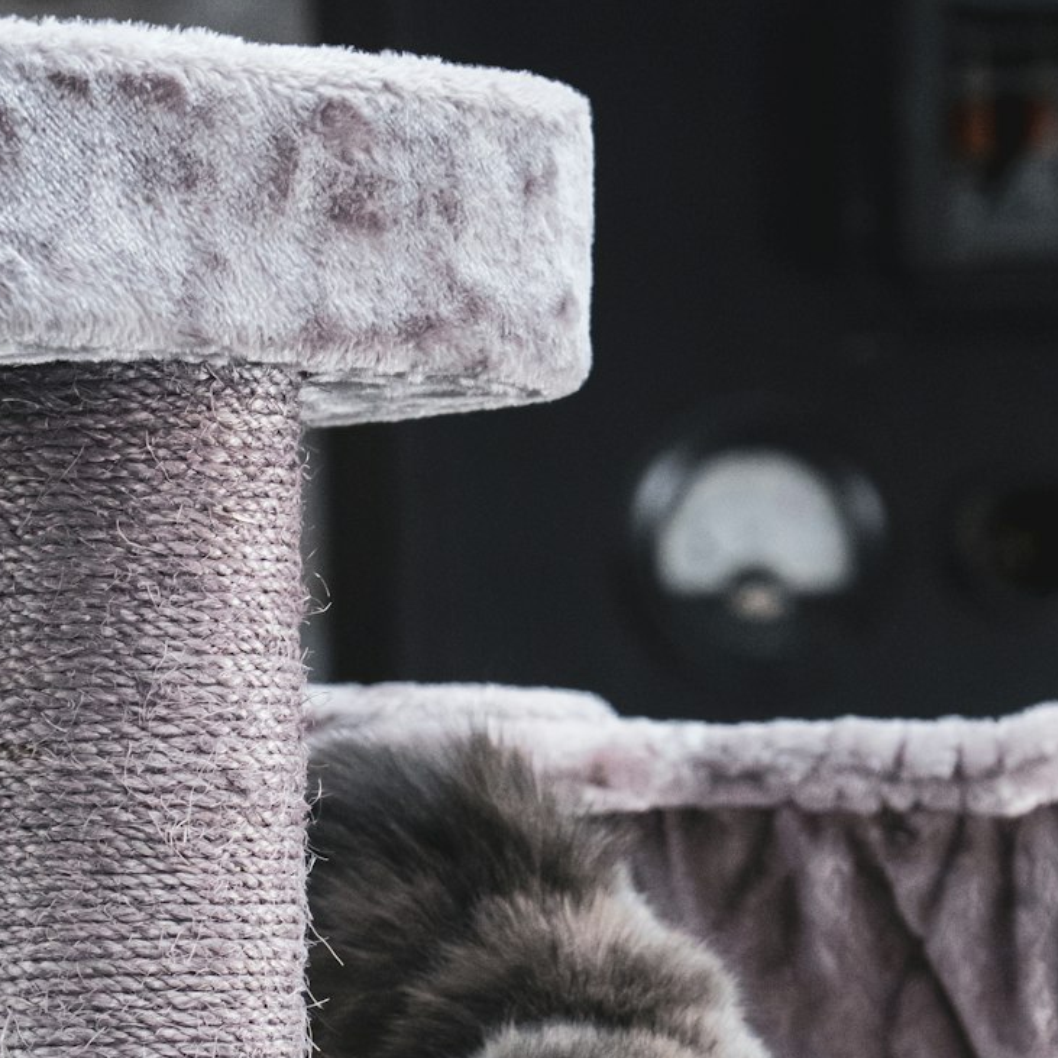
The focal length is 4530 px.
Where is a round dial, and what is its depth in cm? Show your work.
Location: (751, 530)
Opposite edges: (656, 514), (857, 547)
Size in the image = √((857 − 656)² + (547 − 514)²) = 204 px
True size ≈ 10.3 cm
Depth = focal length × true size / size in the image = 4530 × 10.3 / 204 = 228.7 cm
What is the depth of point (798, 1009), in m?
1.520
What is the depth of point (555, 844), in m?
1.417
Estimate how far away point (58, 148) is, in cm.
115.9
